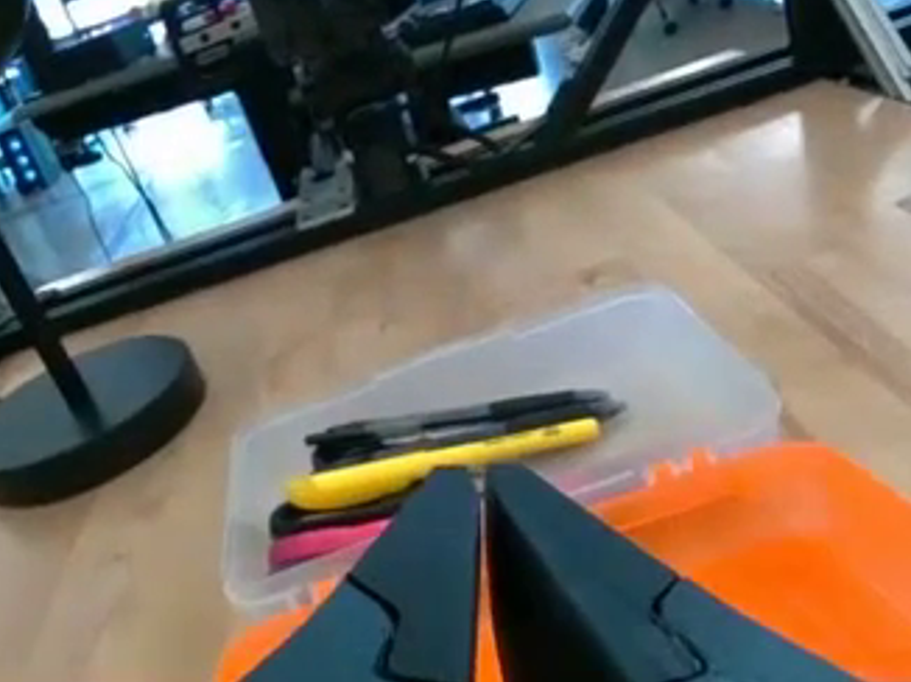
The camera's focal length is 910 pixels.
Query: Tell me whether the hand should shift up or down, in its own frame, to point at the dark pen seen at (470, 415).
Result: Down.
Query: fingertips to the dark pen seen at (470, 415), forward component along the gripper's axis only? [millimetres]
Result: 284 millimetres.
